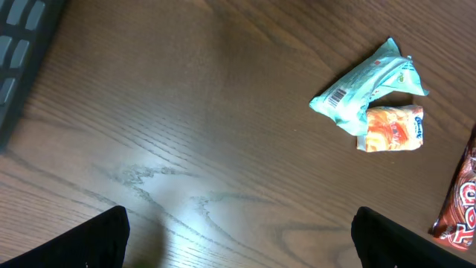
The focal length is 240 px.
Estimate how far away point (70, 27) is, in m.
0.255
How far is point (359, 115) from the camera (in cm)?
27.2
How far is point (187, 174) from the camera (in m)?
0.300
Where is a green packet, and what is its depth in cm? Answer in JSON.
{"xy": [369, 86], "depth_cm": 26.6}
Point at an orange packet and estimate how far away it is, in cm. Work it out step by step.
Location: (392, 128)
Opposite edges: (367, 129), (422, 127)
Size in the image = sqrt((422 - 367)^2 + (129 - 127)^2) = 55 px
True size: about 6.9 cm
Distance from the camera = focal length * true size / size in the image = 240 * 6.9 / 55 = 30.1 cm
